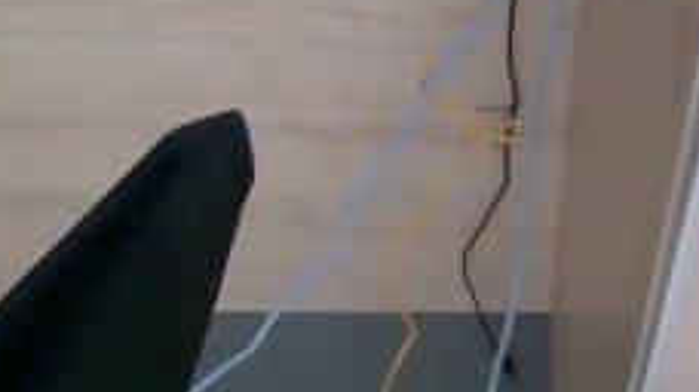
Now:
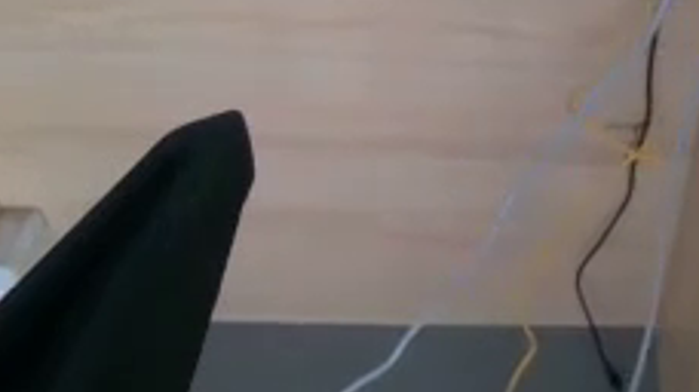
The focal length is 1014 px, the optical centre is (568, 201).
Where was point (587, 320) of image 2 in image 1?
[474, 305]
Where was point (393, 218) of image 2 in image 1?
[274, 204]
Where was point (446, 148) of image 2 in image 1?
[317, 132]
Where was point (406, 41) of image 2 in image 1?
[263, 24]
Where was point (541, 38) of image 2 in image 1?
[397, 19]
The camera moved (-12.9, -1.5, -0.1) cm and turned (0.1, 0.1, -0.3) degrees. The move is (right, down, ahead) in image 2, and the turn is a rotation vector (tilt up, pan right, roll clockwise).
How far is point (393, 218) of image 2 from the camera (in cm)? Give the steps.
Match in image 1: (274, 204)
Lens distortion: small
With the camera's turn undone = (274, 204) rotated by (-0.1, -0.1, 0.3) degrees = (272, 204)
Parallax in x = 272 - 393 = -121 px
Pixels from centre = 272 - 568 = -296 px
Depth = (focal length * move right - pixels from centre * move ahead) / parallax = (1014 * (-12.9) - (-296) * (-0.1)) / (-121) = (-13080.6 - 29.6) / (-121) = -13110.2 / (-121) = 108.3 cm
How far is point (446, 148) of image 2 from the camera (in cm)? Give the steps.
Match in image 1: (317, 132)
Lens distortion: small
With the camera's turn undone = (317, 132) rotated by (-0.1, -0.1, 0.3) degrees = (316, 132)
Parallax in x = 316 - 446 = -130 px
Pixels from centre = 316 - 568 = -252 px
Depth = (focal length * move right - pixels from centre * move ahead) / parallax = (1014 * (-12.9) - (-252) * (-0.1)) / (-130) = (-13080.6 - 25.2) / (-130) = -13105.8 / (-130) = 100.8 cm
